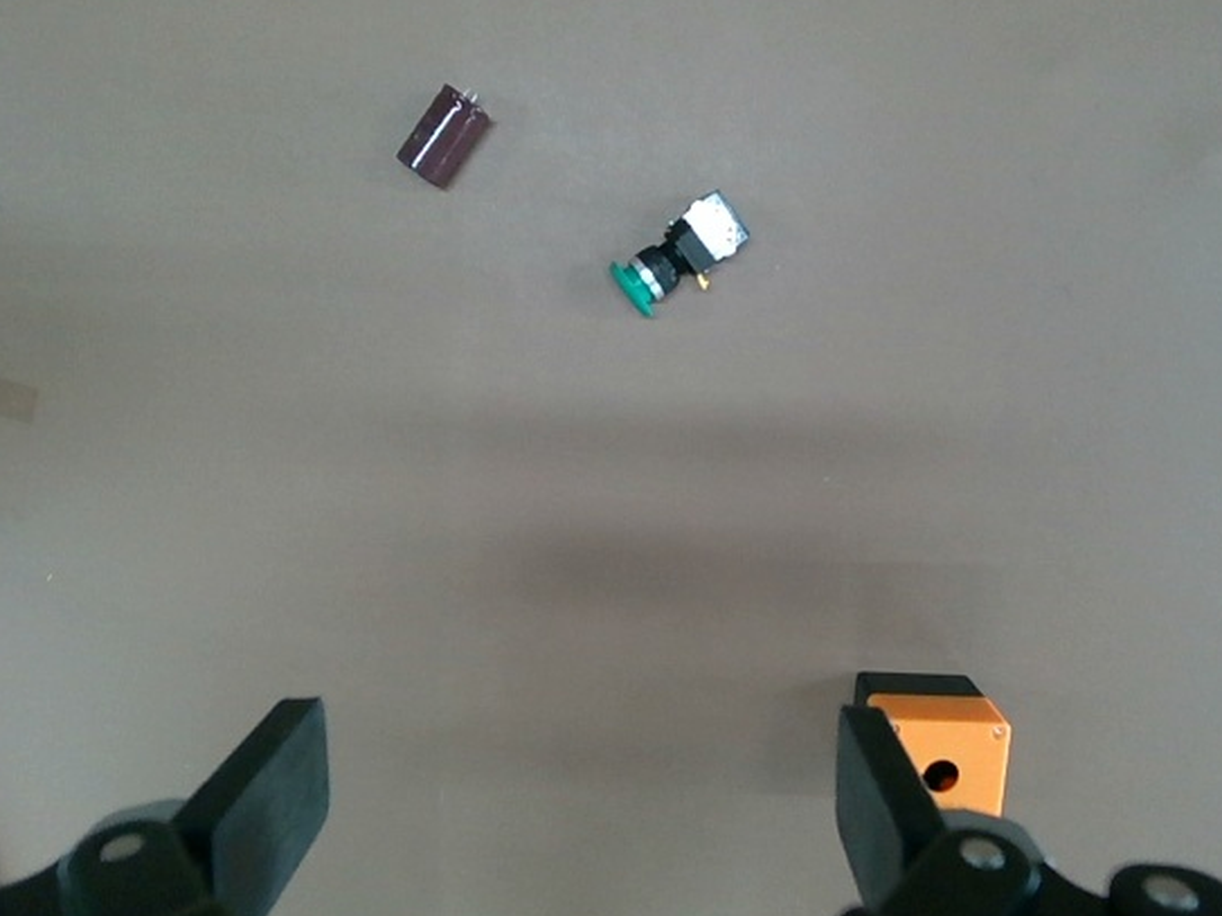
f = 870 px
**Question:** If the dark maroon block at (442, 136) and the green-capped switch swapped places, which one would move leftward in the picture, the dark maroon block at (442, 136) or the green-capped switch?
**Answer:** the green-capped switch

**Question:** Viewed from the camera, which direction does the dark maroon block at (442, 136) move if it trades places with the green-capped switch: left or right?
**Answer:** right

